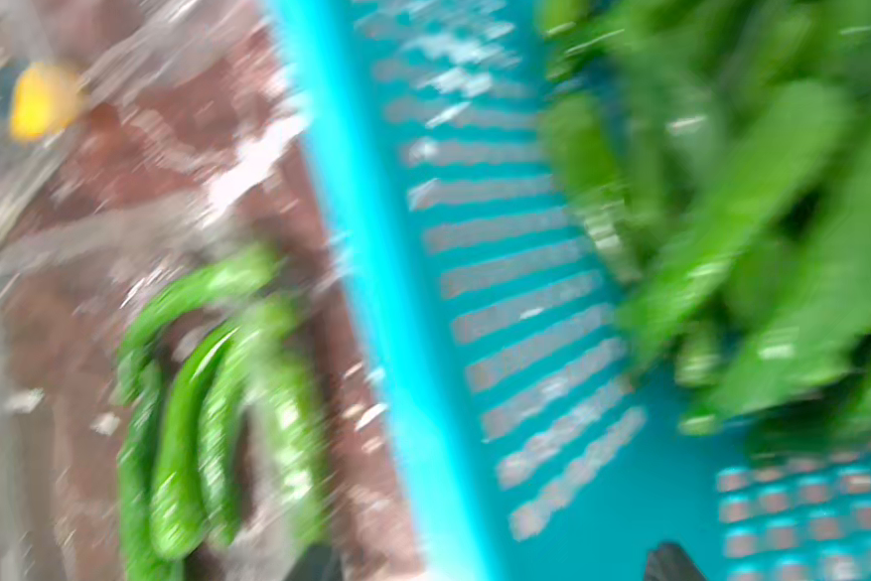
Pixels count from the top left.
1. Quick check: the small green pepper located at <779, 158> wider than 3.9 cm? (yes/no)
No.
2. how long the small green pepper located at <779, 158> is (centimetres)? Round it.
Approximately 9 cm.
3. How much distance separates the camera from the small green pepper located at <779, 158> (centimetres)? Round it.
Approximately 17 cm.
